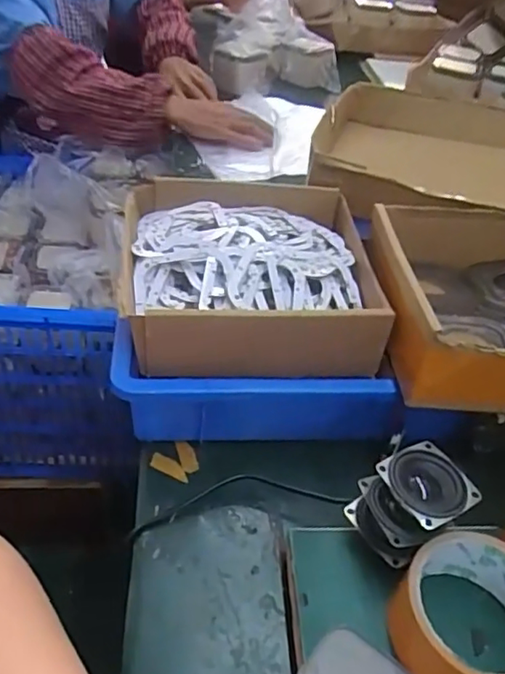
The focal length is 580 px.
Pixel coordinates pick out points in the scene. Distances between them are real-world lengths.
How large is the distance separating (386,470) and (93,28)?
934 millimetres

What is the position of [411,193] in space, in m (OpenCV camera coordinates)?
(0.161, -0.144, 0.595)

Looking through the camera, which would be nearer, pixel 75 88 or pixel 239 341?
pixel 239 341

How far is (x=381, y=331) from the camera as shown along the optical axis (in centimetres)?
44.8

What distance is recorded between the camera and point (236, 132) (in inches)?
35.86

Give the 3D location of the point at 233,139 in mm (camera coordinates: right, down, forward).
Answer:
(-30, -307, 913)

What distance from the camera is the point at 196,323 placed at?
42.2cm

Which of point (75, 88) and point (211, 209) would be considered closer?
point (211, 209)

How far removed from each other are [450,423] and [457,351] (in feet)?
0.352

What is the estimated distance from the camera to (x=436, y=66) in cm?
103.9

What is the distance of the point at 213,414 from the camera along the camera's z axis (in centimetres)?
45.0

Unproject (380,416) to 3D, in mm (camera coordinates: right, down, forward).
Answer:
(103, 65, 471)

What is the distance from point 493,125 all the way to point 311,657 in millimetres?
748

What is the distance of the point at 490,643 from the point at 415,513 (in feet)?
0.316

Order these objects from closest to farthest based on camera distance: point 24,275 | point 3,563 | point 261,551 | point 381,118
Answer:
point 3,563 < point 261,551 < point 381,118 < point 24,275

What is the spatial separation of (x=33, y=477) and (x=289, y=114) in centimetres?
77.6

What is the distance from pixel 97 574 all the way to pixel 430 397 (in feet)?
3.009

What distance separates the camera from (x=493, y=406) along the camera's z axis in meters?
0.420

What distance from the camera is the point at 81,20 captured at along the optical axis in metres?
0.966

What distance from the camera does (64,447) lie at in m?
1.010

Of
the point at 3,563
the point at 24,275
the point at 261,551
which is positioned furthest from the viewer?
the point at 24,275

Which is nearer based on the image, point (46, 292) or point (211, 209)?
point (211, 209)

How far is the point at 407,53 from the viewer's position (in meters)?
1.280
